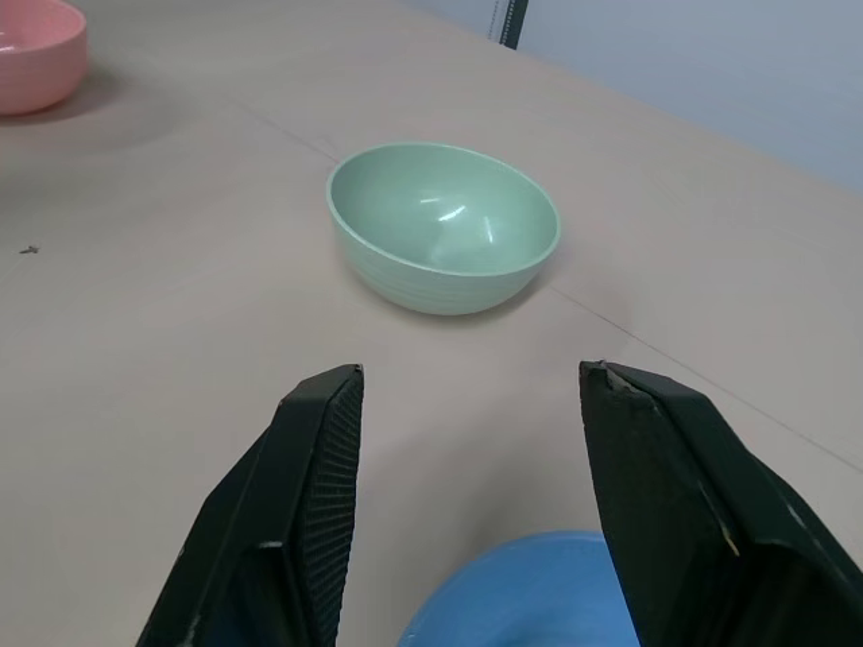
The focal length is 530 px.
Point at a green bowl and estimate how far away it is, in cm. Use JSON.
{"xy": [442, 224], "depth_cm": 34.4}
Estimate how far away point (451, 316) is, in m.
0.308
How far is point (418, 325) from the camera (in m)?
0.299
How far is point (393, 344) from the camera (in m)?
0.286
